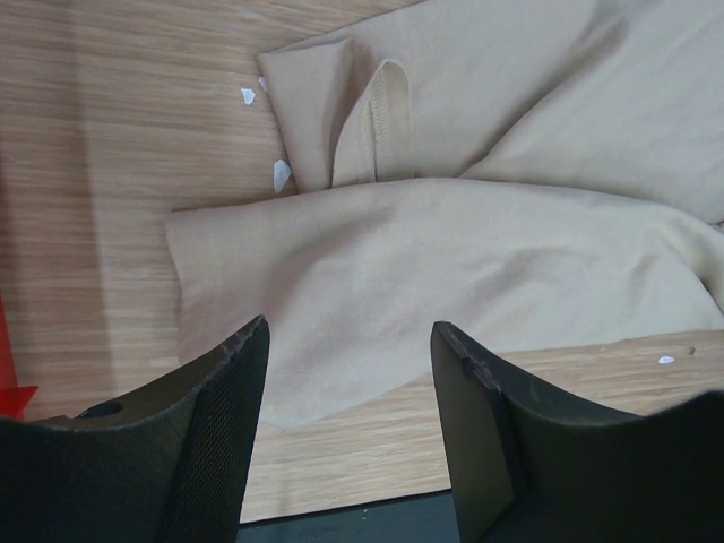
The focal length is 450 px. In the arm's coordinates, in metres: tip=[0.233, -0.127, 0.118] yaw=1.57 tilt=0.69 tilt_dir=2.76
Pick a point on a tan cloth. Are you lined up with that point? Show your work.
Tan cloth: at (569, 93)
Spot straight below the gripper: (302, 266)
Offset right in the image ~ 0.167 m
Offset up in the image ~ 0.096 m
Image right, in the arm's axes = (cos(yaw), sin(yaw)) = (cos(1.57), sin(1.57)) = (0.001, 1.000)
Image up, in the arm's axes = (-sin(yaw), cos(yaw)) = (-1.000, 0.001)
Move = offset right * image right + offset up * image up = 0.167 * (0.001, 1.000) + 0.096 * (-1.000, 0.001) = (-0.096, 0.167) m
New position = tip + move = (0.233, -0.127) + (-0.096, 0.167) = (0.137, 0.040) m
Distance to move = sqrt((-0.096)**2 + 0.167**2) = 0.193 m
Lined up (within 0.02 m)? 0.193 >= 0.02, so no
